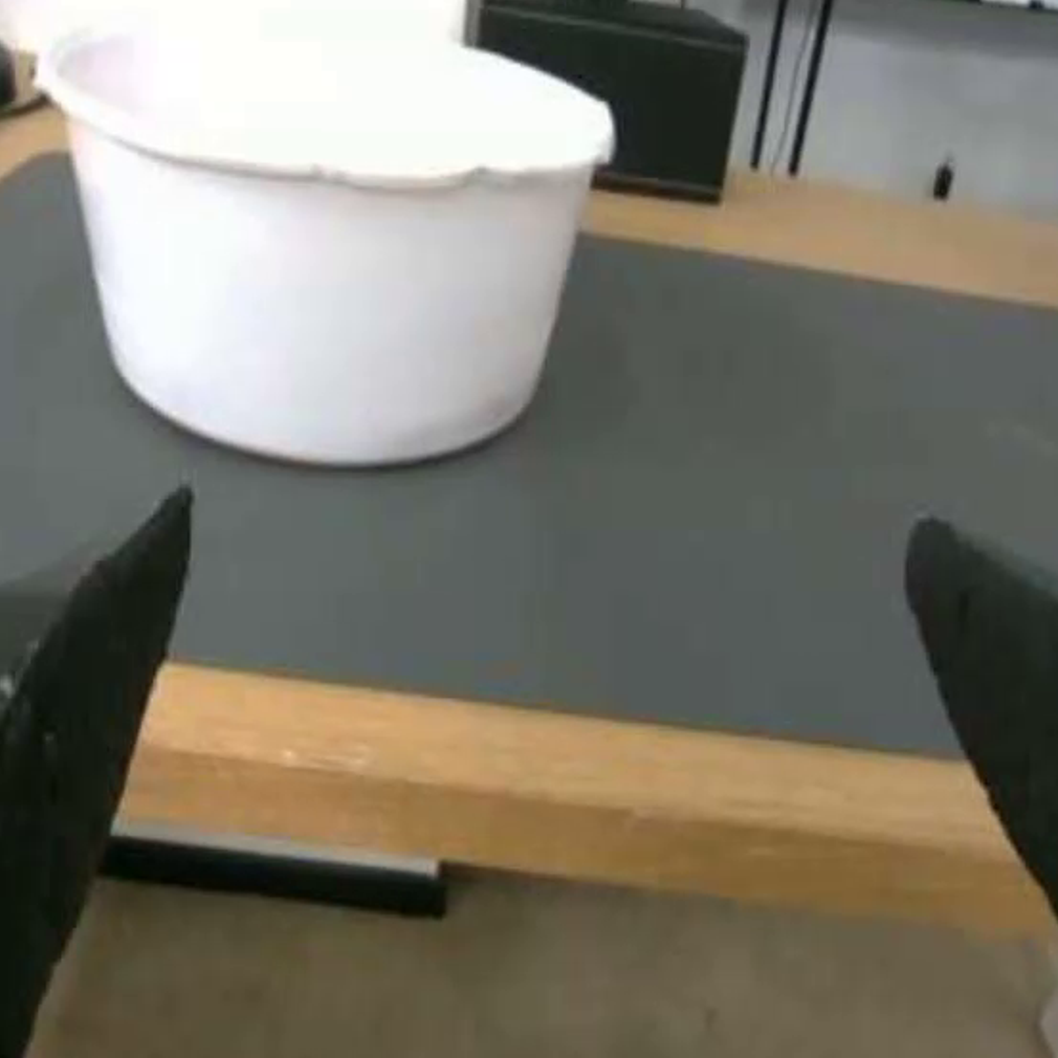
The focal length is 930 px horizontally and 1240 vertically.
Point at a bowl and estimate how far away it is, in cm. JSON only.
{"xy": [330, 242], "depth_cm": 31.4}
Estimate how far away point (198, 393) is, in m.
0.349
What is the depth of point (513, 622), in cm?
30.9
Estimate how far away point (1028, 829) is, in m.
0.101
